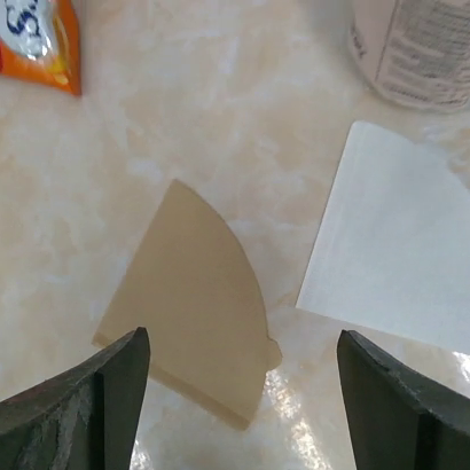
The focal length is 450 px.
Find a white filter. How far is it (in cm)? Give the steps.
Location: (410, 258)
Endpoints: (398, 336), (448, 169)
Apparent span = √((448 − 398)² + (336 − 169)²) = 174 px
True span ≈ 9.9 cm
Distance from the camera = focal length × true span / apparent span = 450 × 9.9 / 174 = 25.6 cm
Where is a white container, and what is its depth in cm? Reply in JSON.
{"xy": [449, 46], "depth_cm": 18.5}
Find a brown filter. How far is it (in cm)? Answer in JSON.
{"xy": [192, 304], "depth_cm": 28.0}
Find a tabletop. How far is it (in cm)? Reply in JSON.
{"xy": [25, 206], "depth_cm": 30.1}
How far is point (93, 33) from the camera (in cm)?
29.2
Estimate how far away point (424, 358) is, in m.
0.26
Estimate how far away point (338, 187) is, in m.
0.26
